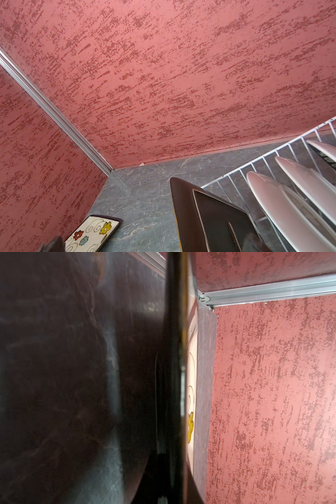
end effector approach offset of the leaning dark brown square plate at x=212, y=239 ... 0.121 meters
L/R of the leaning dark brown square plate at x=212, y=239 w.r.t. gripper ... right
